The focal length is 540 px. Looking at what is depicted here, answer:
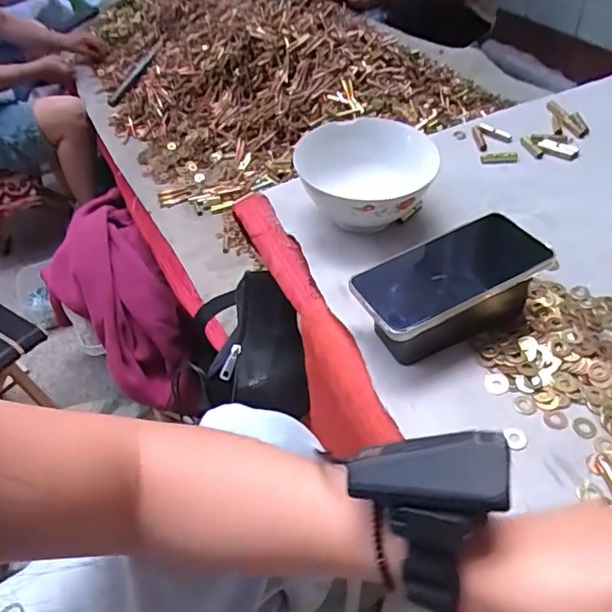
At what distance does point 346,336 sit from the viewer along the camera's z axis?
0.47m

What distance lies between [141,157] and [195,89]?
0.19 metres

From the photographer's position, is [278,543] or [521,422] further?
[521,422]

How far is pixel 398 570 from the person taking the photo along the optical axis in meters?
0.25

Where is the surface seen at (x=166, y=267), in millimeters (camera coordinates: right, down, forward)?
(-238, -67, 915)

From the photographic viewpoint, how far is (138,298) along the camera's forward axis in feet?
3.30

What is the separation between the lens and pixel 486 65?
4.382 feet

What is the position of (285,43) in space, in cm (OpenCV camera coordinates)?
(-3.9, -50.6, 102.8)

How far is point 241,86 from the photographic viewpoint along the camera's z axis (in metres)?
1.11

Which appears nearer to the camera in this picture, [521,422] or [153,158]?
[521,422]

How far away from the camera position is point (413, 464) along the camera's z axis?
0.24 meters

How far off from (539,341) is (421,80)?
2.919ft

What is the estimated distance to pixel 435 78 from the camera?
1.20 m

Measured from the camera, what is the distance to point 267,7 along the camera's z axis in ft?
3.48

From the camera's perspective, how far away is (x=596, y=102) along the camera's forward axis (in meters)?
0.72

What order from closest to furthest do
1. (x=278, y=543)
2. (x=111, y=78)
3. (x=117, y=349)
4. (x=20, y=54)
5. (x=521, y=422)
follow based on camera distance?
(x=278, y=543)
(x=521, y=422)
(x=117, y=349)
(x=111, y=78)
(x=20, y=54)

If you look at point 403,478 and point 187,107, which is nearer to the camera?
point 403,478

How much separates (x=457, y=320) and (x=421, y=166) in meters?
0.23

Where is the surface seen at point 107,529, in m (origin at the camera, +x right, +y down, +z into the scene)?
(-0.101, 0.114, 0.274)

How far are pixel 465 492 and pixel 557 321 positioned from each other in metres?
0.29

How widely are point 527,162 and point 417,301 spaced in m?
0.33

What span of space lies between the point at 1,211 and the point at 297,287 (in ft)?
4.05

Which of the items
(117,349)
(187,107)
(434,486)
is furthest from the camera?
(187,107)
